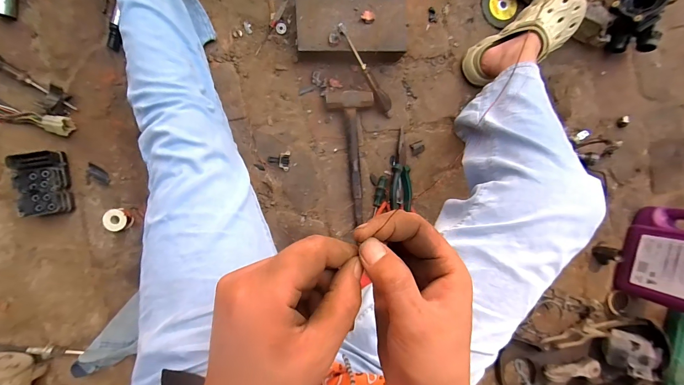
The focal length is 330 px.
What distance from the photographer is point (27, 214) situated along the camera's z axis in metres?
0.598

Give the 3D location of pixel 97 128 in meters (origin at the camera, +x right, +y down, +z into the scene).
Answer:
(-0.486, -0.128, 0.647)

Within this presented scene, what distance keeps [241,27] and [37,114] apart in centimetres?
42.2

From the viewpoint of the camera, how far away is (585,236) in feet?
1.279

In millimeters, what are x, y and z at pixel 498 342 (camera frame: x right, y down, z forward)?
(195, 187, 405)

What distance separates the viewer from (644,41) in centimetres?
71.4

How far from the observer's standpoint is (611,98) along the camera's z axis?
78.1 centimetres

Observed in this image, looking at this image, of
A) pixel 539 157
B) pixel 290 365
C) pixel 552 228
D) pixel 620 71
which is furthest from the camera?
pixel 620 71

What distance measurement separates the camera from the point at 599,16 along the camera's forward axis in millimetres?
712

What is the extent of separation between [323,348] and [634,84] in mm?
1003

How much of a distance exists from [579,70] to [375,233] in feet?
2.794

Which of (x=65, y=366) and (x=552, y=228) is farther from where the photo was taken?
(x=65, y=366)

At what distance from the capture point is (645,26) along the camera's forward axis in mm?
692

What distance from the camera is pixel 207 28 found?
0.650 m

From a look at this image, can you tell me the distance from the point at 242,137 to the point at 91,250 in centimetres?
37.9

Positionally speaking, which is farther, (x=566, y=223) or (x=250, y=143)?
(x=250, y=143)

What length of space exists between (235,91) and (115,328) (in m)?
0.544

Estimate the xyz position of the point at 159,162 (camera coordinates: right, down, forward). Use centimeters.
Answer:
(-25.8, -4.3, 46.0)

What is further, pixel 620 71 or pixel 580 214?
pixel 620 71

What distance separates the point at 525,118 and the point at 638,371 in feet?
2.227

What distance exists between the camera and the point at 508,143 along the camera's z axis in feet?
1.601

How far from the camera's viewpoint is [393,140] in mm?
734

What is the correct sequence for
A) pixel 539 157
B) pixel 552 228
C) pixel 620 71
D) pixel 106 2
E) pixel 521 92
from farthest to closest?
pixel 620 71 → pixel 106 2 → pixel 521 92 → pixel 539 157 → pixel 552 228
